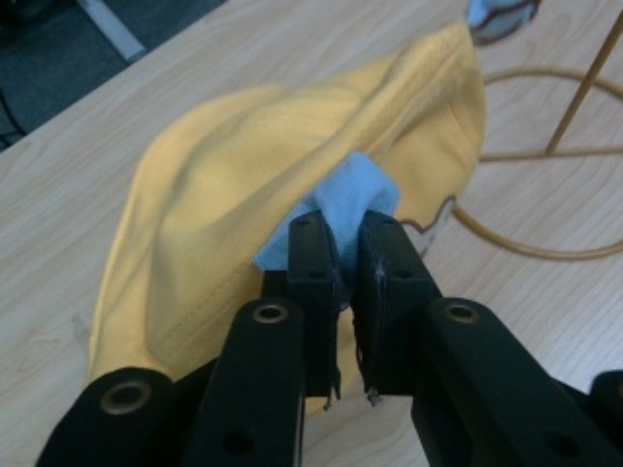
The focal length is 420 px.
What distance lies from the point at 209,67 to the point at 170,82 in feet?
0.126

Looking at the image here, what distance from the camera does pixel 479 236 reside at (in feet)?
0.914

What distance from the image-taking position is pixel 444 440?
0.068 metres

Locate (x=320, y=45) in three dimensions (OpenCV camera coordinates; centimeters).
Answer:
(0.7, -16.7, 37.6)

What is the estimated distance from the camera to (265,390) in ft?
0.184

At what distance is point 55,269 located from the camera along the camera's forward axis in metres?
0.314

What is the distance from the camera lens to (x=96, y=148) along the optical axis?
360mm

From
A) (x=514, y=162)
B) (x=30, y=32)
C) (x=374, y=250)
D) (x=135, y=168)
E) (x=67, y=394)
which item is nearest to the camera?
(x=374, y=250)

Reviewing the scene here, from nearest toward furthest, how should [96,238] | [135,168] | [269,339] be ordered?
[269,339] → [96,238] → [135,168]

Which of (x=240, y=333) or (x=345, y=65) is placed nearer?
(x=240, y=333)

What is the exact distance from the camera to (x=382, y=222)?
0.332ft

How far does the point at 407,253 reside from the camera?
0.087 m

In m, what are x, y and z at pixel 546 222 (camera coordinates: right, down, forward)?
(0.152, -0.007, 0.276)

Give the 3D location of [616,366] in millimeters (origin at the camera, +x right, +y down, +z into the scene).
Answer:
(168, 74, 235)

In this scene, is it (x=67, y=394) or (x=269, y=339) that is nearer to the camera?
(x=269, y=339)

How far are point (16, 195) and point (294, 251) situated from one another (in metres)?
0.362

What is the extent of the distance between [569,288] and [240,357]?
0.839 feet

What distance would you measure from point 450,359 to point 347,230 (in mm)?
46

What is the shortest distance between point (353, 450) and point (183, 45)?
14.78 inches

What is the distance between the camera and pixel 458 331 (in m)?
0.068

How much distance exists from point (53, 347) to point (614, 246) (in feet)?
1.221

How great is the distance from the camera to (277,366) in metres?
0.060

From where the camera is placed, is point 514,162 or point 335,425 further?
point 514,162
